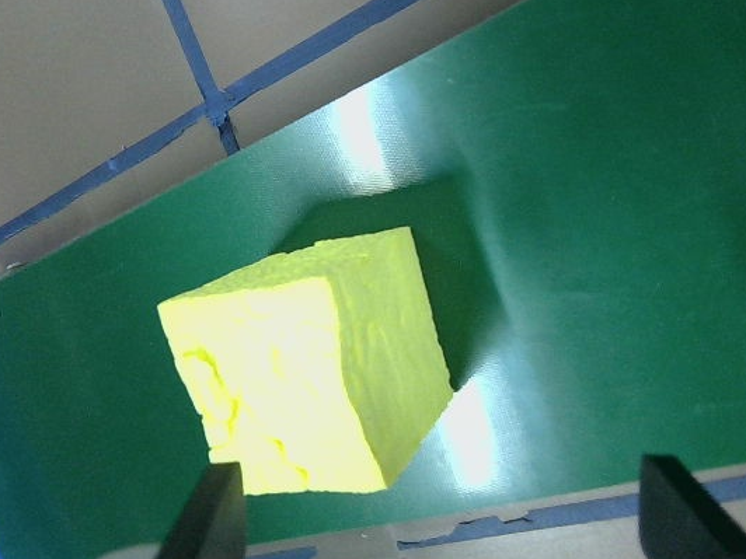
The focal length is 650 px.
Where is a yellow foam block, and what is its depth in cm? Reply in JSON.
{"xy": [309, 357], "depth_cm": 17.4}
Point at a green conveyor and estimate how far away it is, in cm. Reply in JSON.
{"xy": [605, 164], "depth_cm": 19.2}
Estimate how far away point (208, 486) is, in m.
0.132
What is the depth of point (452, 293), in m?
0.220
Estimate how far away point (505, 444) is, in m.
0.224
